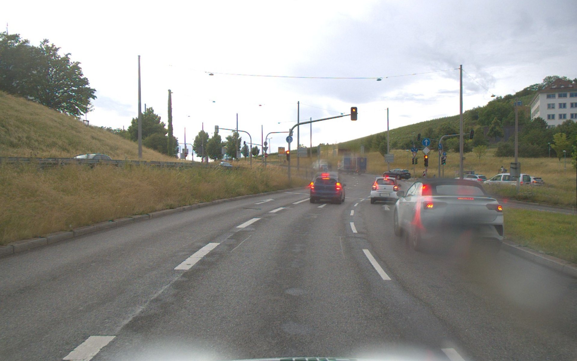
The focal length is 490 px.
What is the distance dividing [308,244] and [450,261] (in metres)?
3.10

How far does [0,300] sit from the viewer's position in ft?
18.7

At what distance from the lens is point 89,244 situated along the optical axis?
10.0m

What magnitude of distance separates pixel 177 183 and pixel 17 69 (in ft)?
169

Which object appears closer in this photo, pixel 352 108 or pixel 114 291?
pixel 114 291

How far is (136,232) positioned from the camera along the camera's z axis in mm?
12126

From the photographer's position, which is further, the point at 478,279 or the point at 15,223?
the point at 15,223

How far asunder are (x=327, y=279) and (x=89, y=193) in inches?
346

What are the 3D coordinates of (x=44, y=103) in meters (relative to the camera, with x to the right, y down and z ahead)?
(-33.00, -9.44, 64.45)

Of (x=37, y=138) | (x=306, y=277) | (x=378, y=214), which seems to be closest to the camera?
(x=306, y=277)

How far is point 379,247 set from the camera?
10.6 m

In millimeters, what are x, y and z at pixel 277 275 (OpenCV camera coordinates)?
(-236, 1437, 7476)

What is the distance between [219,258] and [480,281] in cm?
443

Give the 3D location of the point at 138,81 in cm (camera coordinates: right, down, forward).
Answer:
(-1566, -930, 4923)

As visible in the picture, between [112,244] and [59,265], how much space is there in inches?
84.6

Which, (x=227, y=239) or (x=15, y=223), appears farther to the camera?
(x=227, y=239)

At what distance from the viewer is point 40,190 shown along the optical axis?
1180 centimetres

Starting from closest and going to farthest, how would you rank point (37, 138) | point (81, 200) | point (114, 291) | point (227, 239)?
point (114, 291), point (227, 239), point (81, 200), point (37, 138)

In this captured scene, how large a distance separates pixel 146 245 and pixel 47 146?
3404 centimetres

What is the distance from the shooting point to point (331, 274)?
7.79m

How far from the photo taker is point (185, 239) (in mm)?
11243

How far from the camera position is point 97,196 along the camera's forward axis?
12767mm

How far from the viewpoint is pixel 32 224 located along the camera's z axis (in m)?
9.69
